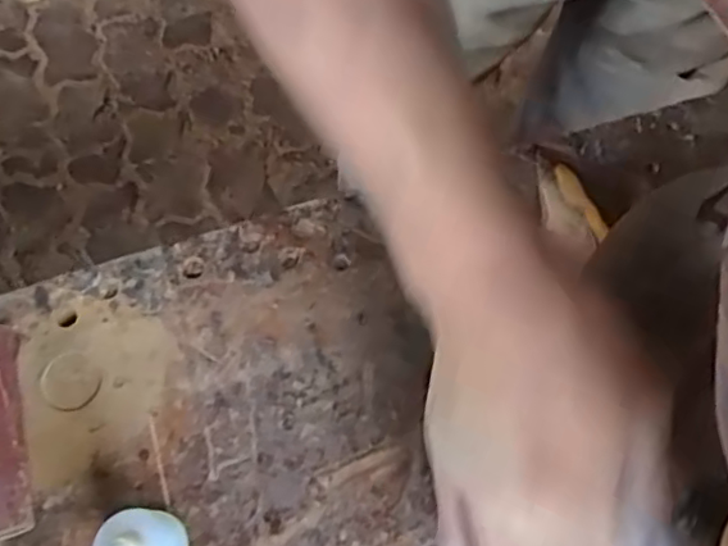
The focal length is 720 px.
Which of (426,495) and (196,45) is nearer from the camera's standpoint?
(426,495)

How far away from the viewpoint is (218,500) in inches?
15.82

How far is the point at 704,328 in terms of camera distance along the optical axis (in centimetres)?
29.4

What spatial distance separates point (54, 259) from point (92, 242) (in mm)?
79

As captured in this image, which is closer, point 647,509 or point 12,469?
point 647,509

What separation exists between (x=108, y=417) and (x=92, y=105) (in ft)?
3.335

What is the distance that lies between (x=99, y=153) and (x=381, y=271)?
972mm

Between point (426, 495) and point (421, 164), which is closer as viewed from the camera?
point (421, 164)

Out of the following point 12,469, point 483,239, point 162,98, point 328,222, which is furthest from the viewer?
point 162,98

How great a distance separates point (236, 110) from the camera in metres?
1.289

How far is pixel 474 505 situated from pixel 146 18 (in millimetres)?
1286

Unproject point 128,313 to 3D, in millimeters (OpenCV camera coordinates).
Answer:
(-142, 24, 437)

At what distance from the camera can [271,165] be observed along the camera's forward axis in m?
1.260

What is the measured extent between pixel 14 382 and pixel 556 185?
0.328m

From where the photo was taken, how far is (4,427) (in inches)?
15.64

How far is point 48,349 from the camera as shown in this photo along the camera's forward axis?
43.0cm

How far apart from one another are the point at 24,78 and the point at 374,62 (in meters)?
1.251

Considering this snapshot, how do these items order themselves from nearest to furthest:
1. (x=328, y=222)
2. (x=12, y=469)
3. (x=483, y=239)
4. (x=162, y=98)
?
1. (x=483, y=239)
2. (x=12, y=469)
3. (x=328, y=222)
4. (x=162, y=98)

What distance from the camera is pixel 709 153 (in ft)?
1.537

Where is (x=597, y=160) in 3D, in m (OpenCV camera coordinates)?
(0.150, -0.072, 0.464)

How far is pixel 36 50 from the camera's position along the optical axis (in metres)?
1.330

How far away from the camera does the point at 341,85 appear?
0.270 metres

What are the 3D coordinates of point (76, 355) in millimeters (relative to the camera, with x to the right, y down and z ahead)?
(-171, 49, 430)
